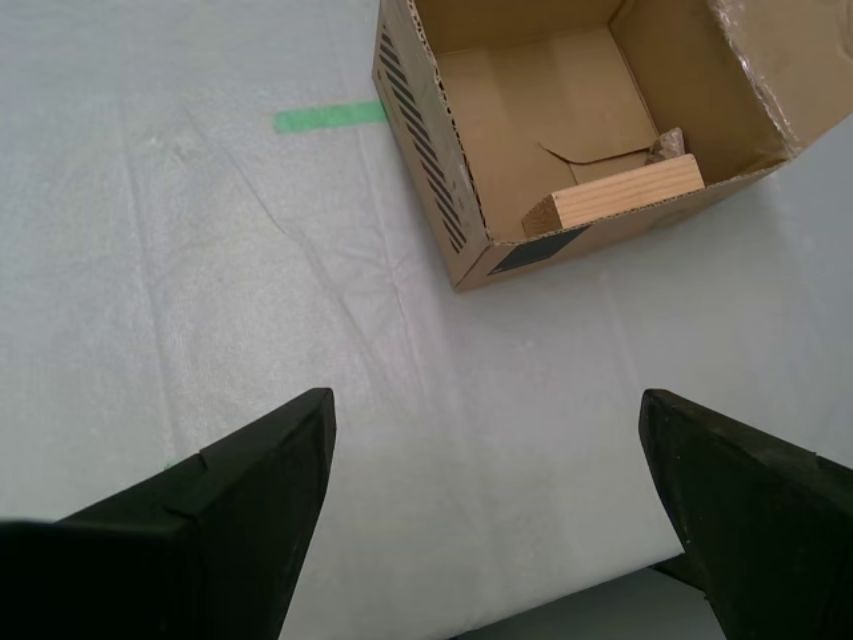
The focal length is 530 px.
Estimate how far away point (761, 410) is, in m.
0.394
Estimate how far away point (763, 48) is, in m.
0.328
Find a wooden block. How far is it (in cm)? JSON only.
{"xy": [579, 206], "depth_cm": 33.7}
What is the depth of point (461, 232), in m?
0.311
